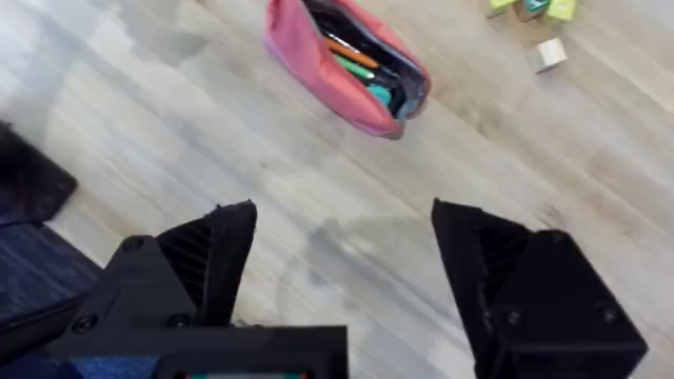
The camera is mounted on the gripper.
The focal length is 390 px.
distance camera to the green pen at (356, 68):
0.482 m.
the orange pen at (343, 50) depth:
0.476 m.
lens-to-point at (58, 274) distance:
1.418 m.
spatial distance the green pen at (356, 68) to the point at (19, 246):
1.570 m.
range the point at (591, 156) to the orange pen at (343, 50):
0.360 m.
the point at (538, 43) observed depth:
0.524 m.
